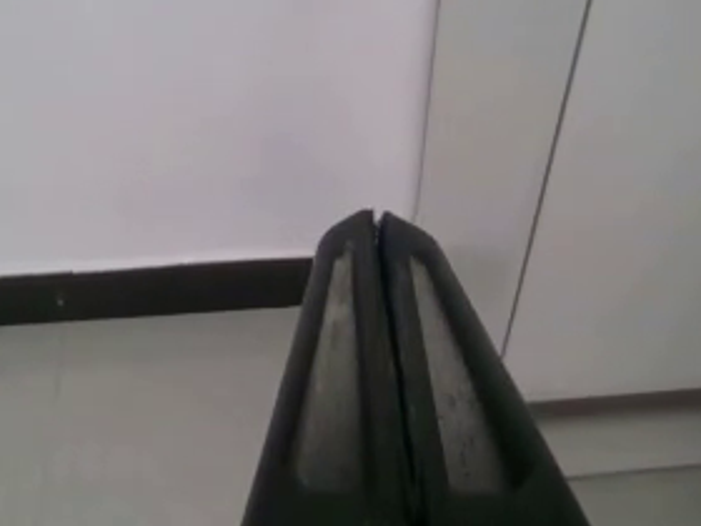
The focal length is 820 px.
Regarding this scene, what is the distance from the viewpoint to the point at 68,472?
0.66 metres

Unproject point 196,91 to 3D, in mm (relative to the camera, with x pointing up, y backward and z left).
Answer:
(135, -637, 124)

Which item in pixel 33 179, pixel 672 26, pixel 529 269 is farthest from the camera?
pixel 33 179

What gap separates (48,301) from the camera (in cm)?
73.1

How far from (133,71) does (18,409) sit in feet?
1.02

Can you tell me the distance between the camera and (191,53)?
617mm

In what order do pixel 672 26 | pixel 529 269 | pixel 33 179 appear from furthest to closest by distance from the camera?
pixel 33 179, pixel 529 269, pixel 672 26

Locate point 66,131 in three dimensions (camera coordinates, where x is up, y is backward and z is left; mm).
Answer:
(106, -639, 229)

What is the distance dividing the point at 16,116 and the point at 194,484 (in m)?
0.33

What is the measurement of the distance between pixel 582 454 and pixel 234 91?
416 millimetres

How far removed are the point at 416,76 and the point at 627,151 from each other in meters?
0.25

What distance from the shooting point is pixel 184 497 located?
656mm

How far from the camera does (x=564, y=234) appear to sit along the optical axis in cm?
48.4

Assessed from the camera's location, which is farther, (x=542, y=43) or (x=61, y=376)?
(x=61, y=376)

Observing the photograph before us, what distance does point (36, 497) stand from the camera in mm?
645

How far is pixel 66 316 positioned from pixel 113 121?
20.8 centimetres

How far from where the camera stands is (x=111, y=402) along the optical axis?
0.71 m

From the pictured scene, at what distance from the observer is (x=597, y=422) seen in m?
0.70

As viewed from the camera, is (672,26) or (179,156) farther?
(179,156)

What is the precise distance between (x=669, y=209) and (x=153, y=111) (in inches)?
15.29

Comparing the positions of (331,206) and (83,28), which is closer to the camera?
(83,28)

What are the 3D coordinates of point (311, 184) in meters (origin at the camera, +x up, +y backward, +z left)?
(0.069, -0.712, 0.037)

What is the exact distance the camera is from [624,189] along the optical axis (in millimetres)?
469
